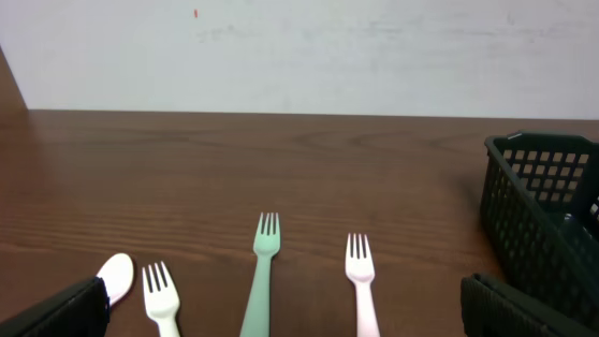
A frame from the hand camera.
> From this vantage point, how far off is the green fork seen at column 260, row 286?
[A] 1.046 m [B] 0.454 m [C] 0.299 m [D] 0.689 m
C
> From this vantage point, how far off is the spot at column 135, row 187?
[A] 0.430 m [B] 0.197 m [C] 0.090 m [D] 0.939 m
A
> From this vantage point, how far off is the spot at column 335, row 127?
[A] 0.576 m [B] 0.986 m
A
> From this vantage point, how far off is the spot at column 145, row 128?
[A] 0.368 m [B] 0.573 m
B
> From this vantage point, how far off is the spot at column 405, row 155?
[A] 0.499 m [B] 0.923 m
A
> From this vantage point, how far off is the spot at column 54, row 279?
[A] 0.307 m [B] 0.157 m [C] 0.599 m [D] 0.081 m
A
